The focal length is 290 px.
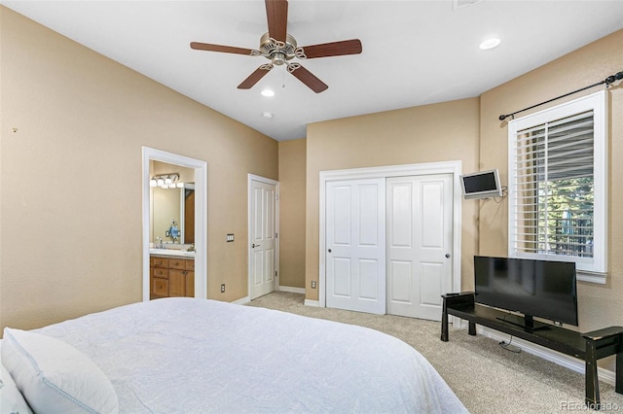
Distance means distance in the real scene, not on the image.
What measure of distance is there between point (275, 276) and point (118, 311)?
3529mm

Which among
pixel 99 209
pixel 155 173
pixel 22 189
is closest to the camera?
pixel 22 189

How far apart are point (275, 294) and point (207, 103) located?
10.7ft

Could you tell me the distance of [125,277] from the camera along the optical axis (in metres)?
2.72

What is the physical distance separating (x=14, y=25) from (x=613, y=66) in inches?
178

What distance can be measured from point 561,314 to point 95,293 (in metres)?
3.95

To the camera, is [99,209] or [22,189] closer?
[22,189]

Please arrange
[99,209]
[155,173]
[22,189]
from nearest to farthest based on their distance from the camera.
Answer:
[22,189], [99,209], [155,173]

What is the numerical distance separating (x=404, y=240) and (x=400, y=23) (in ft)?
8.55

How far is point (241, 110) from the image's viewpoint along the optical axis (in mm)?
3896

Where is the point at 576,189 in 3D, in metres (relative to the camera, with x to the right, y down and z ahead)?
(2.34, -0.16, 2.53)

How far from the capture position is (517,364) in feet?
8.49

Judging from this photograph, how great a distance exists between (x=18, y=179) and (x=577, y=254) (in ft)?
14.8

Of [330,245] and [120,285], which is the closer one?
[120,285]

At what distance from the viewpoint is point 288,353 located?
138 cm

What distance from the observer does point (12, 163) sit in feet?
6.57

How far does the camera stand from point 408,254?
389 centimetres

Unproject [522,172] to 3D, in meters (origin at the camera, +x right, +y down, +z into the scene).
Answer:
(2.22, -0.36, 3.02)

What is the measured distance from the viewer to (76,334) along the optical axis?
1558 mm

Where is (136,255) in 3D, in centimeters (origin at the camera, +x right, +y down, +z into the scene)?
(-173, 48, 284)

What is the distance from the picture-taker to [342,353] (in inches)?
54.2

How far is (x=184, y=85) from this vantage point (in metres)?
3.16

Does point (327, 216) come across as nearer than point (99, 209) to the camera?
No
